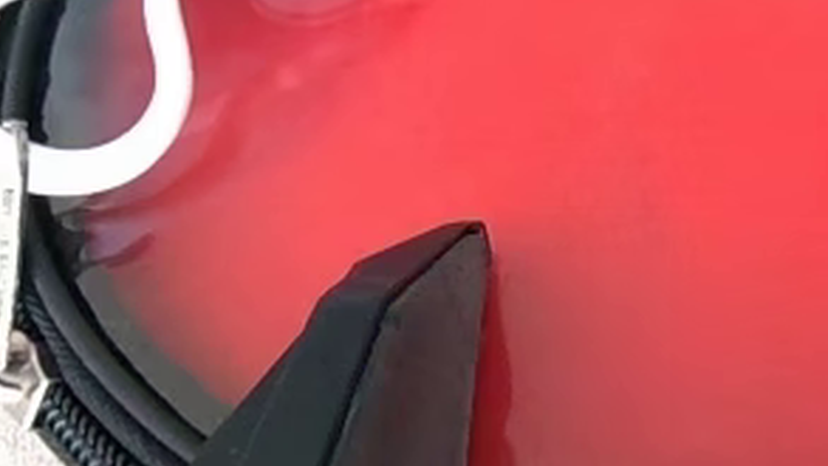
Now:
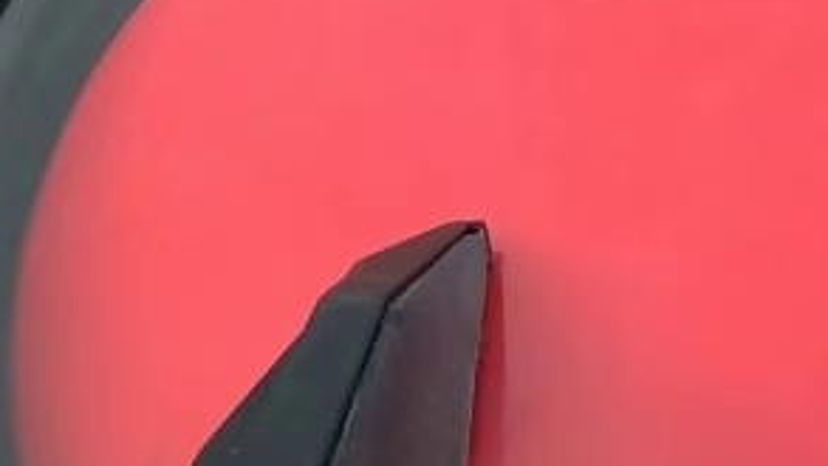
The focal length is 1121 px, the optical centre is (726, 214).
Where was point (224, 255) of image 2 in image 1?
[284, 32]
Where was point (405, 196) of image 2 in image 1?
out of view
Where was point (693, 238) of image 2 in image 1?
[700, 10]
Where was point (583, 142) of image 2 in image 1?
out of view
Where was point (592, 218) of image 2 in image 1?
out of view
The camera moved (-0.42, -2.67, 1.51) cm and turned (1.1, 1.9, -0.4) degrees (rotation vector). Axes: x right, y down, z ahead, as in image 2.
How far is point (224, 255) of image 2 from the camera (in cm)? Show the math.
Match in image 1: (284, 32)
Lens distortion: small
Without the rotation = (284, 32) rotated by (-1.1, -1.9, 0.4) degrees = (243, 48)
Shift in y = 48 - 255 = -207 px
Pixels from centre = 48 - 214 = -166 px
Depth = (focal length * move down - pixels from centre * move ahead) / shift = (1121 * (-2.67) - (-166) * 1.51) / (-207) = (-2993.07 - (-250.66)) / (-207) = -2742.41 / (-207) = 13.2 cm
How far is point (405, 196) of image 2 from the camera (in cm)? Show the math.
Match in image 1: out of view, so can't triangulate
Depth by eye ≈ 13.4 cm
